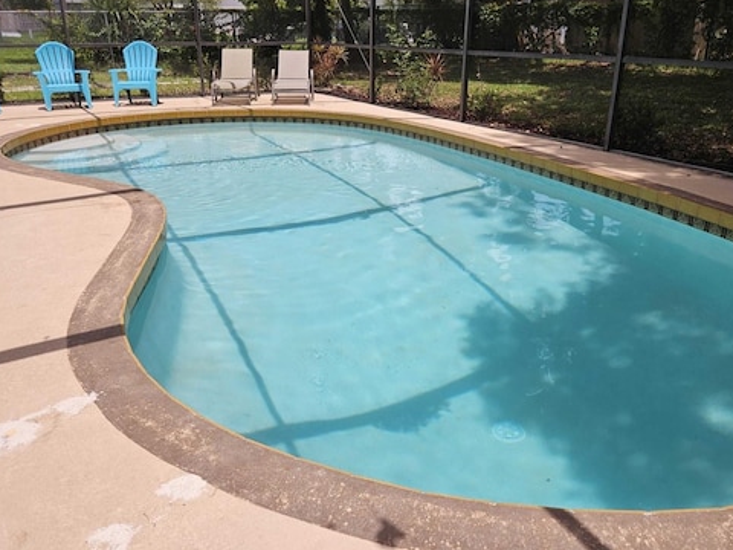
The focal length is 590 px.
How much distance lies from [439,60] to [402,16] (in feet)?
6.43

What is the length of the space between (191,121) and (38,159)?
255 cm

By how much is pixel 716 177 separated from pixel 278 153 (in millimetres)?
4855

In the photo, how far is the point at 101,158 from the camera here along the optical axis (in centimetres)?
701

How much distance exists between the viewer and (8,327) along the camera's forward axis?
257cm

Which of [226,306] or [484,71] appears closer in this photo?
[226,306]

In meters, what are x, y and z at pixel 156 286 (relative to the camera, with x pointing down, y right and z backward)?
(0.07, -1.29, -3.65)

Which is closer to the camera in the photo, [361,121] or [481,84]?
[361,121]

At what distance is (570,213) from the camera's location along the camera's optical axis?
5.32 m

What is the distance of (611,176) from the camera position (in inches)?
205

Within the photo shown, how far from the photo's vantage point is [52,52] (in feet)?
28.9

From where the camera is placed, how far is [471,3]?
7.46 meters

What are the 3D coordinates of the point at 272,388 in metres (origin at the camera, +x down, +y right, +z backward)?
(0.56, -0.46, -2.93)

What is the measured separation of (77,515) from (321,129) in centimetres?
770

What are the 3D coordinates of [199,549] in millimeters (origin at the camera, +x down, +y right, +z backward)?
(678, -413, -1493)

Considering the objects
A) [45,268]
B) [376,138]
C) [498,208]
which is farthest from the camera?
[376,138]

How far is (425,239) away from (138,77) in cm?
693

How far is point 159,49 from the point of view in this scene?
1113cm

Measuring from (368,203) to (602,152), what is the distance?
108 inches

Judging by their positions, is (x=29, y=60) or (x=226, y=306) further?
(x=29, y=60)

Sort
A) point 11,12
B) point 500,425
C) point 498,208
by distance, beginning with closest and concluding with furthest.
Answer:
point 500,425, point 498,208, point 11,12

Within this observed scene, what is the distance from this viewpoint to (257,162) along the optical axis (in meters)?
7.06

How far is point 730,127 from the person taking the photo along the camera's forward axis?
7.39 m
